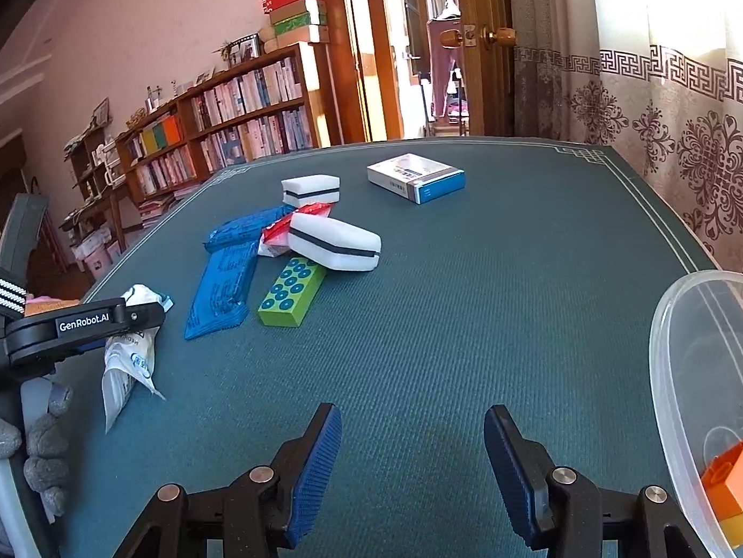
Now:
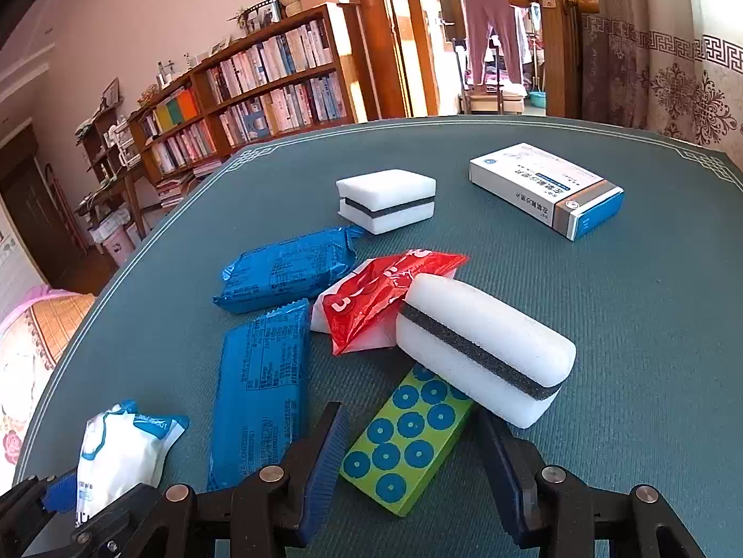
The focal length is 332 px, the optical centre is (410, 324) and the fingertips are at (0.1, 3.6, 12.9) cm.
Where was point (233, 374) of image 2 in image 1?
[212, 267]
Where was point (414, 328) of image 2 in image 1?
[293, 237]
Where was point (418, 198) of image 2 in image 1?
[328, 188]
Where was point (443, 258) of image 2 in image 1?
[321, 205]
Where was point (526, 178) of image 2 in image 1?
[397, 172]
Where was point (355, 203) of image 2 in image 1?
[290, 192]
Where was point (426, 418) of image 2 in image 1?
[297, 276]
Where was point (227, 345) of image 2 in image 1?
[211, 257]
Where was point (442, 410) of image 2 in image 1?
[304, 271]
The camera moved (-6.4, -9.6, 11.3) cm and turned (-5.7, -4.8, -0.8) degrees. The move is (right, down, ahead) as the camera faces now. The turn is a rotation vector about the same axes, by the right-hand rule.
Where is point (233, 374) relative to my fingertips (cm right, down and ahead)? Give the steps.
Match in image 1: (212, 267)
Lens distortion: too large to triangulate
Depth by eye ≈ 13.3 cm
Right of the camera ≈ -8.0 cm
Down from the camera ≈ 2.3 cm
Offset = (right, down, depth) - fingertips = (-8.0, 2.3, 13.3) - (0.1, 3.6, 12.9) = (-8.1, -1.3, 0.4) cm
Between the fingers? no
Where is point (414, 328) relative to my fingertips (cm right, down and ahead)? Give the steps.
Match in image 1: (293, 237)
Lens distortion: too large to triangulate
Depth by eye ≈ 11.2 cm
Right of the camera = (x - centre x) × depth / focal length = (414 - 410) × 11.2 / 332 = 0.1 cm
Down from the camera = (y - centre y) × depth / focal length = (328 - 324) × 11.2 / 332 = 0.1 cm
Offset = (right, down, depth) - fingertips = (0.1, 0.1, 11.2) - (0.1, 3.6, 12.9) = (0.0, -3.5, -1.7) cm
Between the fingers? no
